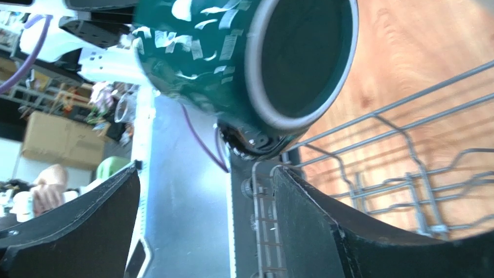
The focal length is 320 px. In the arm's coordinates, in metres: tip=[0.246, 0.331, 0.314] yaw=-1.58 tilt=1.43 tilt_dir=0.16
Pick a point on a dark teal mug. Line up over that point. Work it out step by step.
Dark teal mug: pixel (246, 25)
Where the gripper would land: (433, 238)
Offset right in the picture ~ 0.050 m, after correcting for the viewing angle (in raw pixels, the point is left of the landing spot)
Offset up in the picture ~ 0.041 m
Picture right, in the arm's axes = (cos(yaw), sin(yaw)) = (cos(-1.58), sin(-1.58)) = (-0.009, -1.000)
Picture up, in the arm's axes = (-sin(yaw), cos(yaw)) = (1.000, -0.009)
Move = offset right * picture right + offset up * picture up = 0.050 * (-0.009, -1.000) + 0.041 * (1.000, -0.009) = (0.041, -0.050) m
Goal = tip + move = (0.246, 0.331) + (0.041, -0.050) = (0.287, 0.281) m
Length of the move = sqrt(0.041**2 + (-0.050)**2) = 0.065 m
Lined up already (within 0.02 m)? 0.065 >= 0.02, so no
